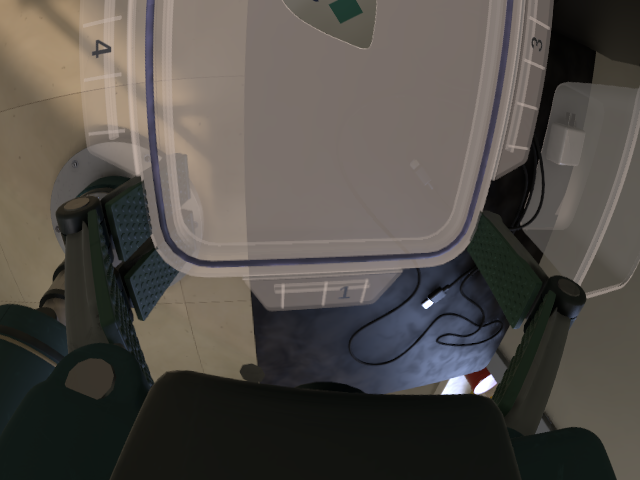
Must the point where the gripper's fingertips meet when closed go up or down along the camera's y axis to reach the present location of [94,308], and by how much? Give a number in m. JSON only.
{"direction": "down", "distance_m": 0.028}

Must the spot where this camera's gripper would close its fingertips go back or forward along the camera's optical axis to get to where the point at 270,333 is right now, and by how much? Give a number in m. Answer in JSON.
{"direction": "forward", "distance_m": 0.193}

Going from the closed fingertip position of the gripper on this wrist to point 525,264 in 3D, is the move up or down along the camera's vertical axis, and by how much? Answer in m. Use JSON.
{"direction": "down", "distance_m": 0.023}

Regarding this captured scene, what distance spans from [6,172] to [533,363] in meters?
1.37

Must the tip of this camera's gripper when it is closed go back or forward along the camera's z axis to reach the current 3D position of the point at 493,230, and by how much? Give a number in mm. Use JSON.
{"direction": "back", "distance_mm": 26}

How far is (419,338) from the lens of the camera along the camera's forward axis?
1.381 ft

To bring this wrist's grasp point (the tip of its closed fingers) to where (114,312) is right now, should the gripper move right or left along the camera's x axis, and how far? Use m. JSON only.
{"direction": "left", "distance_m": 0.053}

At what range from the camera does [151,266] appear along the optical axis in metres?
0.14

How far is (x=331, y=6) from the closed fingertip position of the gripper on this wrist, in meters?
0.11

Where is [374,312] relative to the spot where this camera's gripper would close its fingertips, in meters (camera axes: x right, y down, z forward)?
(0.059, 0.100, 0.208)

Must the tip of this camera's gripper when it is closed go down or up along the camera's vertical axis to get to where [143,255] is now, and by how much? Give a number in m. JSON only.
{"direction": "down", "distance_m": 0.020}

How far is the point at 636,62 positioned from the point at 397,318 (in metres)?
0.46

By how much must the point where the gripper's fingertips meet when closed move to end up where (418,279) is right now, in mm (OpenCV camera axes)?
(108, 59, 192)

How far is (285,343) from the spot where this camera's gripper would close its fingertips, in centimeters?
25.3

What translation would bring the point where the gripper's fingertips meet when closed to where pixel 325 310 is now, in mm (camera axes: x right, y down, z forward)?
(-1, 93, 191)

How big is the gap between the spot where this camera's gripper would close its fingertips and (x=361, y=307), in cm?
22.4

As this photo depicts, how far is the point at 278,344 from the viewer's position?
38.0 cm

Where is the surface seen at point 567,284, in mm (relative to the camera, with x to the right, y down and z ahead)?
(102, 18, 106)

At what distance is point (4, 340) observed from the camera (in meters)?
0.31

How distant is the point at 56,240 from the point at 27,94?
1.747 feet
